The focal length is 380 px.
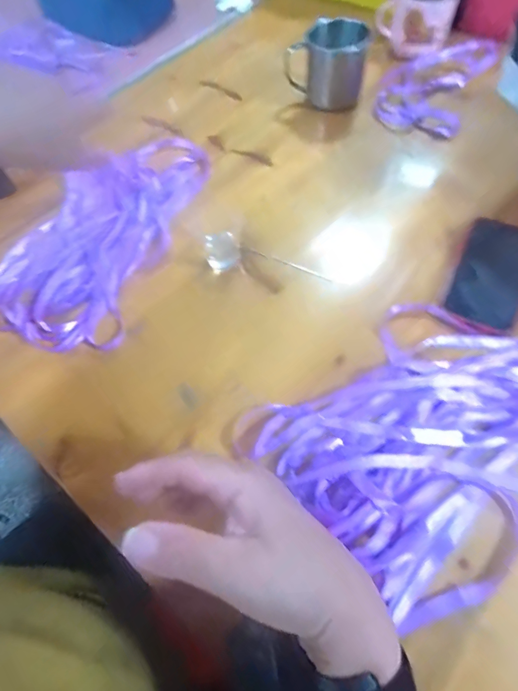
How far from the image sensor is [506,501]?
280 millimetres

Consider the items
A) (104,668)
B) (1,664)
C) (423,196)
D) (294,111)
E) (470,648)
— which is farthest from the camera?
(294,111)

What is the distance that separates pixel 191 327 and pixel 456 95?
1.595 feet

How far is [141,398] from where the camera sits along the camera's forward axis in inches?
13.56

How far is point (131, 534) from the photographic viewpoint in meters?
0.179

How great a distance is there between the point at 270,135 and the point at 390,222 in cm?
21.1

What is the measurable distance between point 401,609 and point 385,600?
0.53 inches

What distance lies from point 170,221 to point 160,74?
0.353 m

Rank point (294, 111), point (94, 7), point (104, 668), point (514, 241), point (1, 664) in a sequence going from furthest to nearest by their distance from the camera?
point (94, 7), point (294, 111), point (514, 241), point (104, 668), point (1, 664)

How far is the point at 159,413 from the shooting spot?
0.338m

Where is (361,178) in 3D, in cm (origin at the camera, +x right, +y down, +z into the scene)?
(12.4, -20.2, 46.0)

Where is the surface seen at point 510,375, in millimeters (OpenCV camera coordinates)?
(212, 26, 320)

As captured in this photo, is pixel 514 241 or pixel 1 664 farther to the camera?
pixel 514 241

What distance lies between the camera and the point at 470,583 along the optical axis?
0.257m

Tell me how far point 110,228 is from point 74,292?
90mm

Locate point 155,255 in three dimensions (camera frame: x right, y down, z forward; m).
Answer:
(-0.112, -0.097, 0.410)

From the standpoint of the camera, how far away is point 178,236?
1.377 ft

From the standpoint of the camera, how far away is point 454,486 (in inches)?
11.29

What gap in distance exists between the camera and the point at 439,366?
326 millimetres

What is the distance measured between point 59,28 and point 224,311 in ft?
2.298

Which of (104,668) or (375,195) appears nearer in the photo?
(104,668)

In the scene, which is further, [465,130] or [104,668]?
[465,130]

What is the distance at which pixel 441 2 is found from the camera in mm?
519
